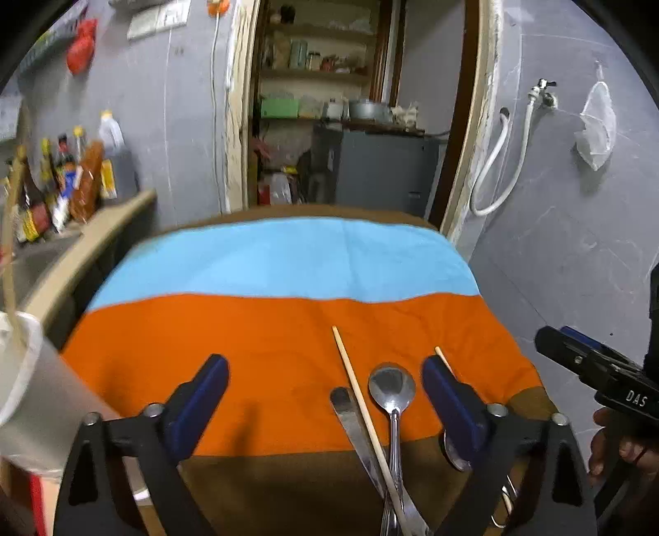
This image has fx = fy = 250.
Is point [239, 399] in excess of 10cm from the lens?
Yes
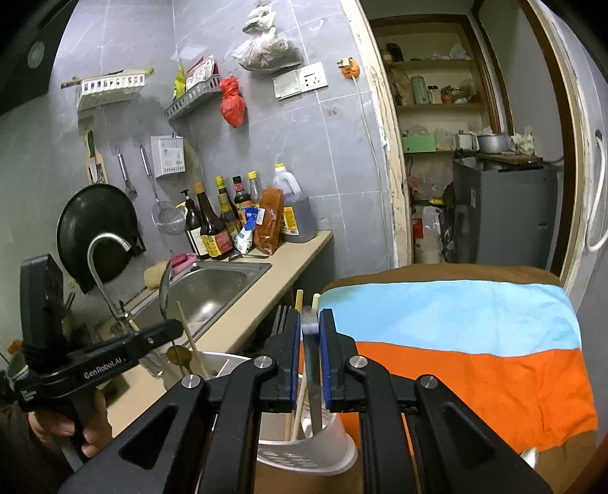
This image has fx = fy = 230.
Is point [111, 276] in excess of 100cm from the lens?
No
